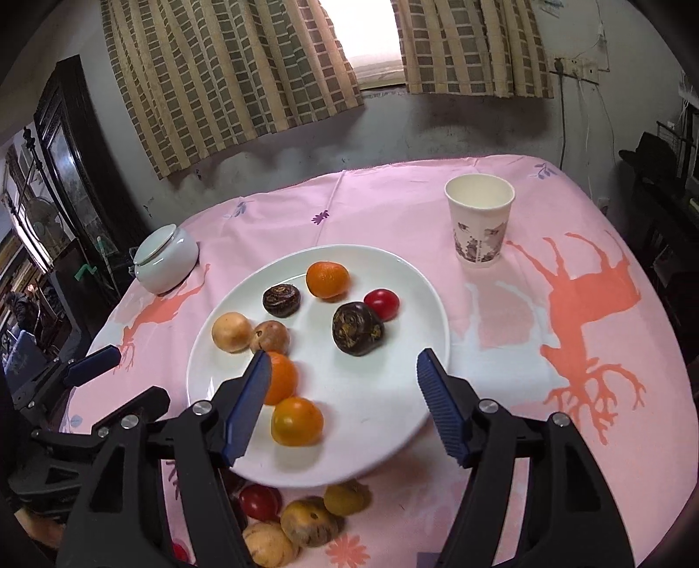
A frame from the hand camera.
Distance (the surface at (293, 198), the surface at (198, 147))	69.5 cm
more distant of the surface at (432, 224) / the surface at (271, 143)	the surface at (271, 143)
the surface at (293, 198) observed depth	48.7 cm
